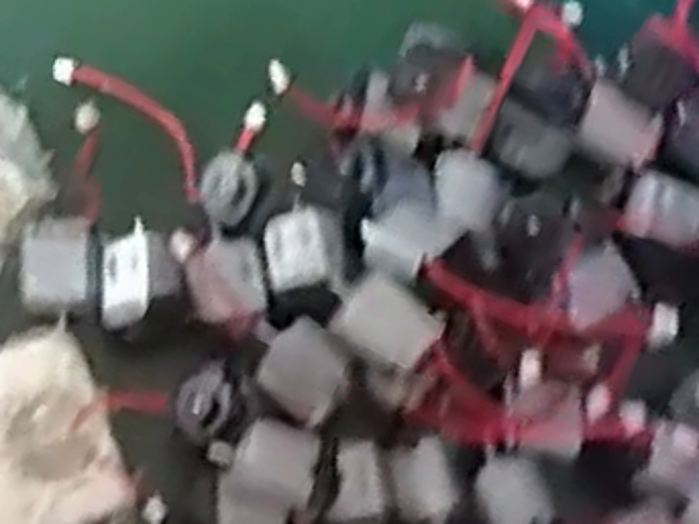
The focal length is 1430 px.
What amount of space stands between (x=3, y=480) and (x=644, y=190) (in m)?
0.173

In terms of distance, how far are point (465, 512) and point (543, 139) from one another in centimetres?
9.3

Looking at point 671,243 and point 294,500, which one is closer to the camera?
point 294,500

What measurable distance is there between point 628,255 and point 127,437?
0.131m

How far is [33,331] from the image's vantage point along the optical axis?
34.8 cm

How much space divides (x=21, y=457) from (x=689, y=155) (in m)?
0.181

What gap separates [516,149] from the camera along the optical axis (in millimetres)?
364

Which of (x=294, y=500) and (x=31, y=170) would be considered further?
(x=31, y=170)

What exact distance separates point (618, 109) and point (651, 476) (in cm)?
9.2

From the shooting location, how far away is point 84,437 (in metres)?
0.338

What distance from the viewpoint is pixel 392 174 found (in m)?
0.351

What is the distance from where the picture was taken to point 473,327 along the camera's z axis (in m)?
0.338

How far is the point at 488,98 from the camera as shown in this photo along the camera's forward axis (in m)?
0.362

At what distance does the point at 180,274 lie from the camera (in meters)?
0.338

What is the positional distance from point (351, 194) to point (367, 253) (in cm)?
2.0

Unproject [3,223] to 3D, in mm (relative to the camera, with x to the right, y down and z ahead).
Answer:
(-86, -10, 349)

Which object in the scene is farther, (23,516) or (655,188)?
(655,188)

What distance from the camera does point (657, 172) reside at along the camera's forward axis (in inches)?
14.42

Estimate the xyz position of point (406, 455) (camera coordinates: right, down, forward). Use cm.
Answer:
(1.3, 4.5, 33.7)

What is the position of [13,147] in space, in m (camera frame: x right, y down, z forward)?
(-0.085, -0.029, 0.355)

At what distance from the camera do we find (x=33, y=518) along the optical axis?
1.085ft
